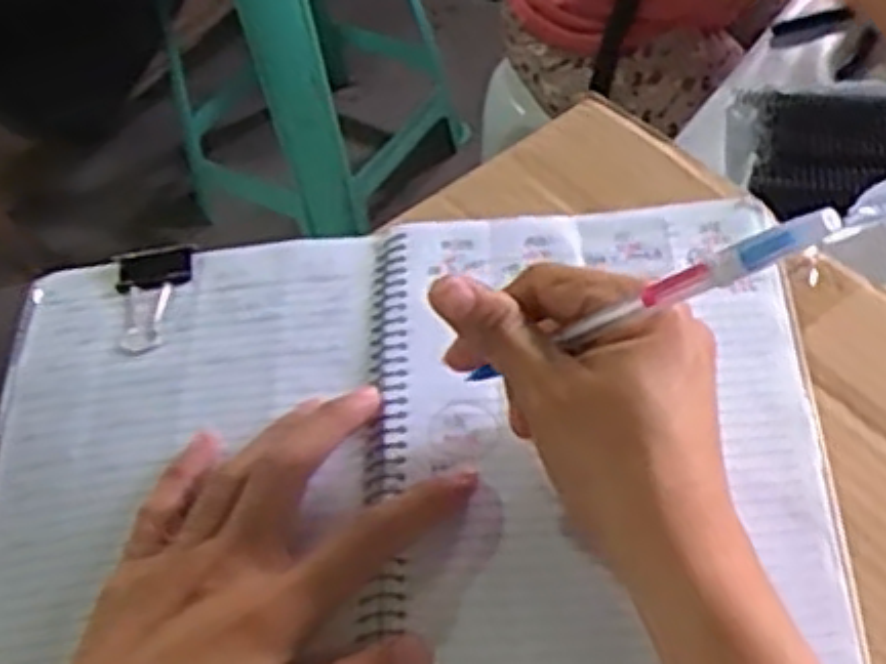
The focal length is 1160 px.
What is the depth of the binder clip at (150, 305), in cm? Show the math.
Endpoints: (147, 249), (147, 353)
Actual size ≈ 4.2 cm
Size in pixels = 353 − 249 = 104 px
Depth = focal length × actual size ÷ size in pixels = 1160 × 4.2 ÷ 104 = 46.8 cm
